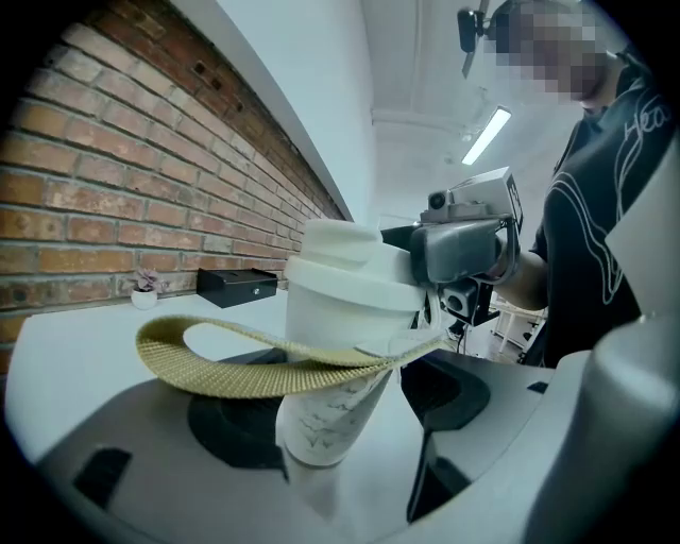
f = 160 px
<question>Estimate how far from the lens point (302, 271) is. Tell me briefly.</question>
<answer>From where the picture was taken, point (302, 271) is about 86 millimeters away.</answer>
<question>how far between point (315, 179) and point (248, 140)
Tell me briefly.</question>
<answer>The straight-line distance between point (315, 179) and point (248, 140) is 553 millimeters.</answer>
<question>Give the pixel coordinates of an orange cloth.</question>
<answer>I can't tell, because I don't see any orange cloth.</answer>
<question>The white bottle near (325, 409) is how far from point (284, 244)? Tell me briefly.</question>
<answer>The white bottle near (325, 409) lies at a distance from point (284, 244) of about 808 millimeters.</answer>
